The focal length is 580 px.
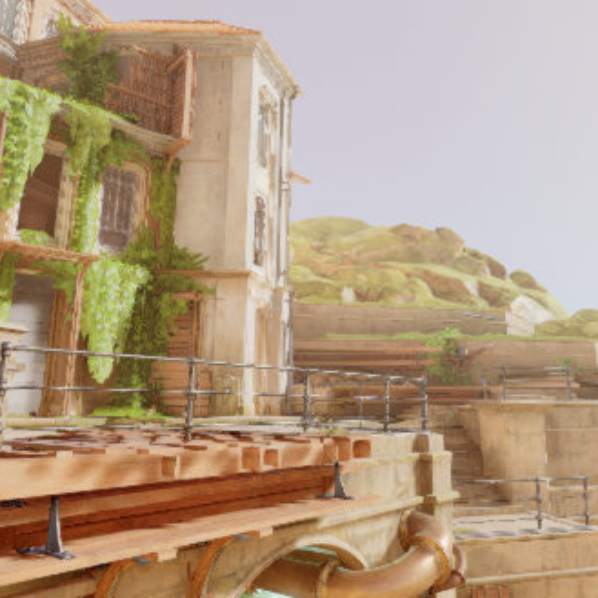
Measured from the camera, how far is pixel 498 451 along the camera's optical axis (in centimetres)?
1395

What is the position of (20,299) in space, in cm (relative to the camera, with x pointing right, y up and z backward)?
(-761, 4, -1665)

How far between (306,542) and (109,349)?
37.6 ft

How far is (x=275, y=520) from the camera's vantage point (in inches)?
237

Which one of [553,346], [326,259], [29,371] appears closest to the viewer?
[29,371]

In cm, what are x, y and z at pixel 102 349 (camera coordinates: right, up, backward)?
(-561, -143, -1734)

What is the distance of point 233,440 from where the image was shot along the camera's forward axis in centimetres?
648

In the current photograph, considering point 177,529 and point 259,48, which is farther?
point 259,48

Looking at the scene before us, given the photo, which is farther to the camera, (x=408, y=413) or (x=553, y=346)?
(x=553, y=346)

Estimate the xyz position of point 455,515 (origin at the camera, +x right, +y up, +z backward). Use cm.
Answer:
(353, -481, -1299)

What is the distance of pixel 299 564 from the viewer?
877 cm

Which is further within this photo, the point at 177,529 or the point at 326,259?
the point at 326,259

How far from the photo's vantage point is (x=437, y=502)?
962 cm

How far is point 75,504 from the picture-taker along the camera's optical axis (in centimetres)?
489

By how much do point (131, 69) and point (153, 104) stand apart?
51.6 inches

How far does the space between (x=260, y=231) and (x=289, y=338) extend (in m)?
4.05

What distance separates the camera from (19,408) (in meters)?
16.3

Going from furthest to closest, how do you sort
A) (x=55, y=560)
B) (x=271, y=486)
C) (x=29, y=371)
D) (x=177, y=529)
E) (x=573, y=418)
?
1. (x=29, y=371)
2. (x=573, y=418)
3. (x=271, y=486)
4. (x=177, y=529)
5. (x=55, y=560)

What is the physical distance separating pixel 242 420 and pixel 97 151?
9.31m

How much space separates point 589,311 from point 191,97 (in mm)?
24757

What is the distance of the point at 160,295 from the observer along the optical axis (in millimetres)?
18604

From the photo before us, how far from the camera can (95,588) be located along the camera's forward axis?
5173mm

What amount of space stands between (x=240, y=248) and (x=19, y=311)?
6573 millimetres
